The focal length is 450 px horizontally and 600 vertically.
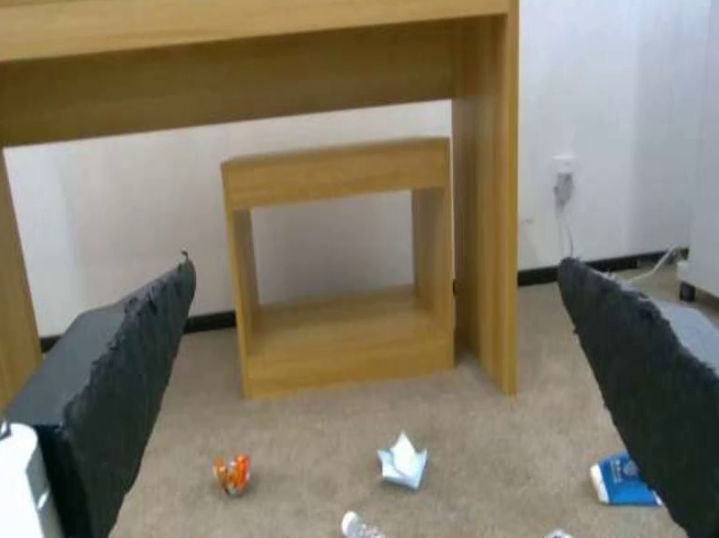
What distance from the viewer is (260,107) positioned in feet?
4.12

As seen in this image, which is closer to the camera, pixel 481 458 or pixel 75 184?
pixel 481 458

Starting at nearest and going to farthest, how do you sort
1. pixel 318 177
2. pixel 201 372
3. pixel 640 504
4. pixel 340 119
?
pixel 640 504 < pixel 318 177 < pixel 201 372 < pixel 340 119

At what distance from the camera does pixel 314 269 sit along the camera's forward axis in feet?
5.39

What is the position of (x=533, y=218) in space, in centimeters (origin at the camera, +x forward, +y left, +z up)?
(173.6, -67.1, 14.7)

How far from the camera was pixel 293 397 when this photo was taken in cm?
116.8

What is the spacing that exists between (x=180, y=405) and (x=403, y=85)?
92.1 centimetres

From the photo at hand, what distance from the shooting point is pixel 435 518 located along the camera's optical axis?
784 millimetres

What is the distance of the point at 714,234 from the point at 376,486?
1238 millimetres

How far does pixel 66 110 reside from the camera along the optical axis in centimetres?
118.9

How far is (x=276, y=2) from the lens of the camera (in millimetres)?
924

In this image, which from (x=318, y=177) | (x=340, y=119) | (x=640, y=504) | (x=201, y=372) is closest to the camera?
(x=640, y=504)

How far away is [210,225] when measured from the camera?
1.58m

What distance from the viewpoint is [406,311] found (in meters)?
1.39

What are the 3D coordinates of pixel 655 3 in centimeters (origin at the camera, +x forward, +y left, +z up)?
(164.5, -107.5, 72.5)

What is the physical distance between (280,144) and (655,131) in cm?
143.1

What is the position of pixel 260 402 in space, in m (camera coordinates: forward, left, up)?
(1.162, 0.266, -0.266)

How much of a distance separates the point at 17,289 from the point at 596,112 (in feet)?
6.54

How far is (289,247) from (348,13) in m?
0.80

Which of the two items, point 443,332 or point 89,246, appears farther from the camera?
point 89,246

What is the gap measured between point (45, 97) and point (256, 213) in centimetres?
67.0

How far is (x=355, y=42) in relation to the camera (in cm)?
124.9

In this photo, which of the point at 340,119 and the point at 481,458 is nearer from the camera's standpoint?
the point at 481,458
